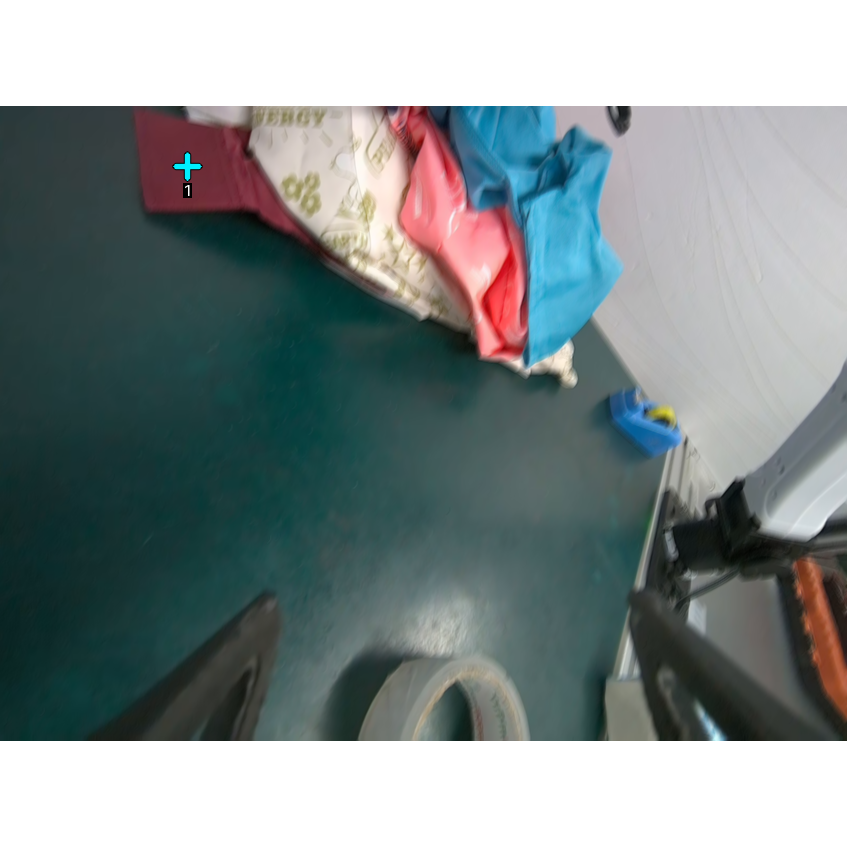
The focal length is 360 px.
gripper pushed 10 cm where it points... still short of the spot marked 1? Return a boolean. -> true
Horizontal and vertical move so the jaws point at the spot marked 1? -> I'd say 19.5 cm left and 12.5 cm up.
